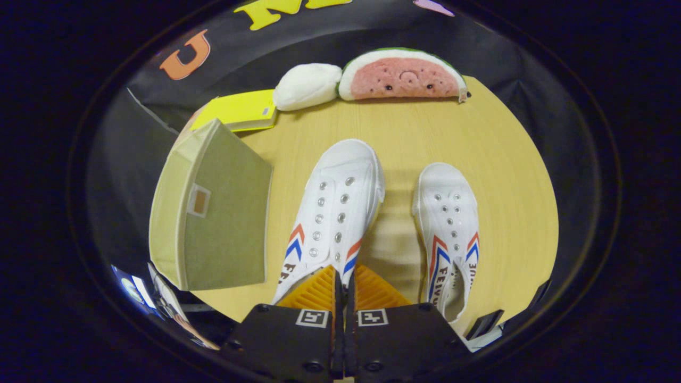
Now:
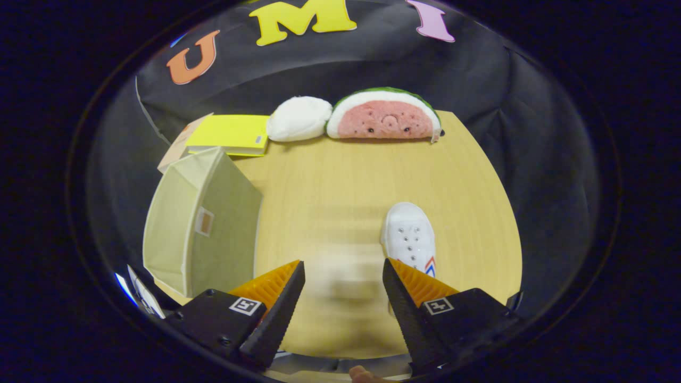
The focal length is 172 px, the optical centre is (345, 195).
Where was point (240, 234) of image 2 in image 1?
[246, 212]
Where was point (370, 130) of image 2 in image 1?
[388, 87]
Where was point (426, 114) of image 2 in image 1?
[448, 71]
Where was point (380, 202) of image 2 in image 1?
[409, 164]
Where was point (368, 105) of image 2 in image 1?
[381, 62]
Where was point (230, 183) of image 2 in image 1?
[230, 154]
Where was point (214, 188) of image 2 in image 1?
[209, 161]
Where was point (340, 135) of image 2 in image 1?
[355, 96]
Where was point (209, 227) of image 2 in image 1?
[205, 207]
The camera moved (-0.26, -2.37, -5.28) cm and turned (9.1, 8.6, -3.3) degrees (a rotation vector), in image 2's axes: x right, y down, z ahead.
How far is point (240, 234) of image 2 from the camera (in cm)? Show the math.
In image 1: (246, 212)
Lens distortion: too large to triangulate
Depth by eye ≈ 25.1 cm
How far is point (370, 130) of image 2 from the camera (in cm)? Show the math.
In image 1: (388, 87)
Lens distortion: too large to triangulate
Depth by eye ≈ 36.6 cm
